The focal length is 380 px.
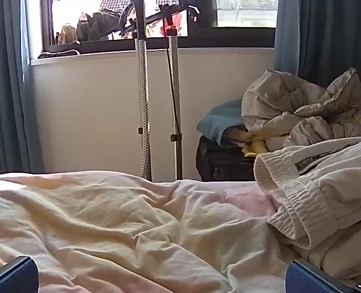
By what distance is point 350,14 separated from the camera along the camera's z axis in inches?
63.31

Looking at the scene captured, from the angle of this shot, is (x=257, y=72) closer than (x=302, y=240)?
No

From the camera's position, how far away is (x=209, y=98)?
1800 millimetres

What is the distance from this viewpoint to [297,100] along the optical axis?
1.461 metres

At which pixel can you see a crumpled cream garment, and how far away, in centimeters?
[360,206], 42.1 centimeters

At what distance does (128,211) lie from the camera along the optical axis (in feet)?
1.681

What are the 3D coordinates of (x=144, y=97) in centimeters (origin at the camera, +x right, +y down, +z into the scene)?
(-14.0, -19.0, 147.0)

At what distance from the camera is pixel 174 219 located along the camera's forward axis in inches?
21.09

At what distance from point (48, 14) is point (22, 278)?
197.2 cm

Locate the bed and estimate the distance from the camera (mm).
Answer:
(83, 236), 478 mm

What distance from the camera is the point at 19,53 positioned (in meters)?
1.635

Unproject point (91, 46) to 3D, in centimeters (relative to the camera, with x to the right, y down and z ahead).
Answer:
(-42.9, -49.2, 180.3)

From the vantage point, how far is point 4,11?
1.582 m

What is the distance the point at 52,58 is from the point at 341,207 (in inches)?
64.43

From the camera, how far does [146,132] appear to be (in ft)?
4.990

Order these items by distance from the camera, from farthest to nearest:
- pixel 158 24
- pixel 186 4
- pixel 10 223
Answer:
pixel 158 24 > pixel 186 4 > pixel 10 223

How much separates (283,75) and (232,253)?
1181mm

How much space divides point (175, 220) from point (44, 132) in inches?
58.01
